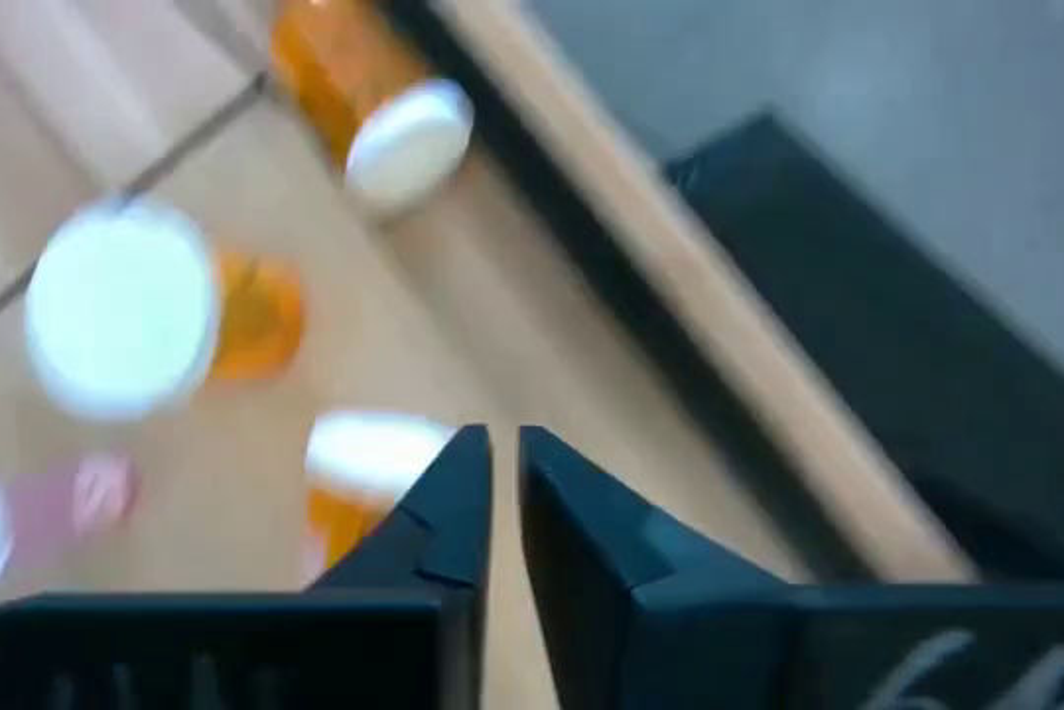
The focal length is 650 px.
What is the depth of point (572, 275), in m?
0.232
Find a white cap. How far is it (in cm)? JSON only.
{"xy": [123, 302], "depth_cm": 14.4}
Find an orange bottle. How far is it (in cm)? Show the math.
Pixel: (332, 36)
Endpoints: (314, 125), (418, 57)
Apparent size = sqrt((418 - 314)^2 + (125 - 57)^2) = 124 px
True size: about 4.7 cm
Distance = focal length * true size / apparent size = 650 * 4.7 / 124 = 24.6 cm
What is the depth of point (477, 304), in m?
0.239
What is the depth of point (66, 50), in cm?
27.1
